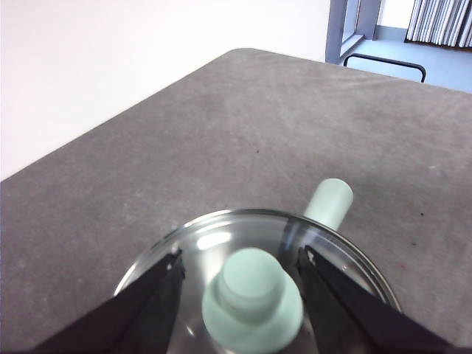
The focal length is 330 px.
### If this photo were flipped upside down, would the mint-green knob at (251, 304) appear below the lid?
No

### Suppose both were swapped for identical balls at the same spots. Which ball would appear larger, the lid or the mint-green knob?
The mint-green knob

